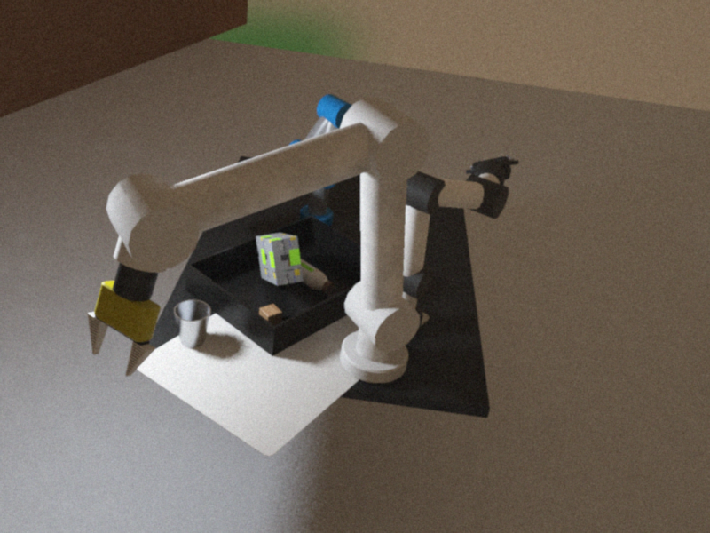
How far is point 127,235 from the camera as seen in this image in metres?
1.056

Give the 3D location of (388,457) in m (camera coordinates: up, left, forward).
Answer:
(-0.601, -0.105, 2.256)

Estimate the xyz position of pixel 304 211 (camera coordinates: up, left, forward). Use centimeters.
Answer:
(15.2, 14.0, 199.0)

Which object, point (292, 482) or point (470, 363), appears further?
point (292, 482)

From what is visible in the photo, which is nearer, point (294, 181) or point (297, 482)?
point (294, 181)

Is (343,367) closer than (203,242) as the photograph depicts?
Yes

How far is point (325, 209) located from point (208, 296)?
50.1 cm

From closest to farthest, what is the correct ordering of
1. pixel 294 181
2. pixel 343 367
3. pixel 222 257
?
1. pixel 294 181
2. pixel 343 367
3. pixel 222 257

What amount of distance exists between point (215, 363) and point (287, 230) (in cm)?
48.4

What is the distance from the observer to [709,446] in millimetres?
2480

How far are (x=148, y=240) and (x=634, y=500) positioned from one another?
1.826 metres

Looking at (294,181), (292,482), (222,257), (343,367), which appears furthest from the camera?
(292,482)

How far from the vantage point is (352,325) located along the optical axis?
1.636 meters

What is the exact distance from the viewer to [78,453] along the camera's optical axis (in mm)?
2117

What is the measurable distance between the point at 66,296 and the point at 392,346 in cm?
175.0

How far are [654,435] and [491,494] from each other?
708mm

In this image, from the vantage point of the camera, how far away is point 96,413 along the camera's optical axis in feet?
7.405

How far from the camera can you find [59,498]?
6.491 feet

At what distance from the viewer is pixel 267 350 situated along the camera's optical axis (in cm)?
151.6

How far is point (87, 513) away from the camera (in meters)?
1.949

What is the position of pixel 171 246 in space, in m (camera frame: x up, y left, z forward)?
(0.031, 0.280, 1.094)

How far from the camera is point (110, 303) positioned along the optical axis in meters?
1.146

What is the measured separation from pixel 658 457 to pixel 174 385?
5.746ft
